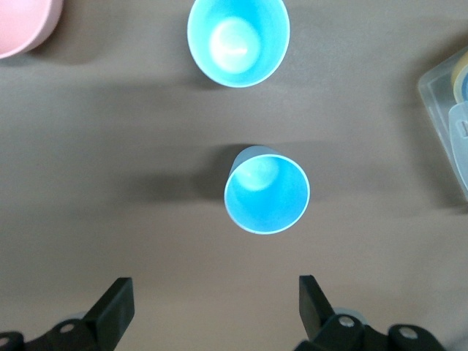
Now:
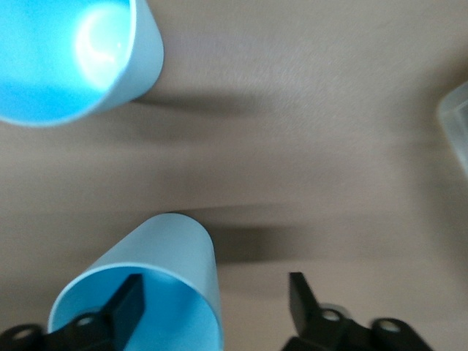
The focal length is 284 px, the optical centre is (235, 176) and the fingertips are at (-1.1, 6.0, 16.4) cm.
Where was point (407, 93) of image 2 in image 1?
[401, 73]
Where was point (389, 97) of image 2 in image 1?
[390, 75]
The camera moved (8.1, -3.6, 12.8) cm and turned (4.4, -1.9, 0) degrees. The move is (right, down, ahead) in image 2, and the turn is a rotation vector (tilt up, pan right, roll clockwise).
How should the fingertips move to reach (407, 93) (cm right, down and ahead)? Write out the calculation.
In image 1: (401, 73)
Lens distortion: small
Without the rotation = (401, 73) rotated by (-4.4, 1.9, 0) degrees = (410, 95)
Shift in x = 410 − 407 = 3 px, too small to triangulate
Estimated depth ≈ 18.2 cm
Right of the camera ≈ 11.2 cm
Down from the camera ≈ -5.4 cm
Offset = (right, down, depth) − fingertips = (11.2, -5.4, 18.2) − (-1.1, 6.0, 16.4) = (12.3, -11.4, 1.8) cm
Between the fingers? no
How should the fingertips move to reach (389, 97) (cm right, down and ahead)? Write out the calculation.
In image 1: (390, 75)
Lens distortion: small, but the point shifts too little to triangulate reliably
Estimated depth ≈ 18.3 cm
Right of the camera = (x − centre x) × depth / focal length = (389 − 235) × 18.3 / 284 = 9.9 cm
Down from the camera = (y − centre y) × depth / focal length = (97 − 176) × 18.3 / 284 = -5.1 cm
Offset = (right, down, depth) − fingertips = (9.9, -5.1, 18.3) − (-1.1, 6.0, 16.4) = (11.0, -11.1, 1.9) cm
Between the fingers? no
